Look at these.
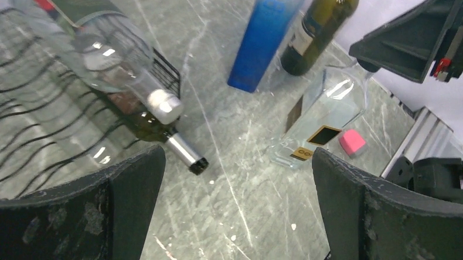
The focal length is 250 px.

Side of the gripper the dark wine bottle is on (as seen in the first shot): left
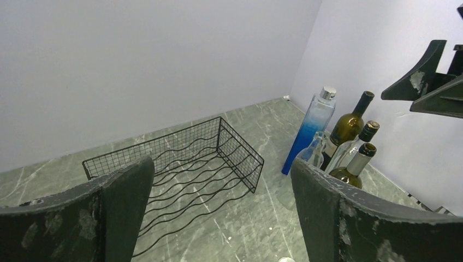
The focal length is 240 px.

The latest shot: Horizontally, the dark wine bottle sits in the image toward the right.
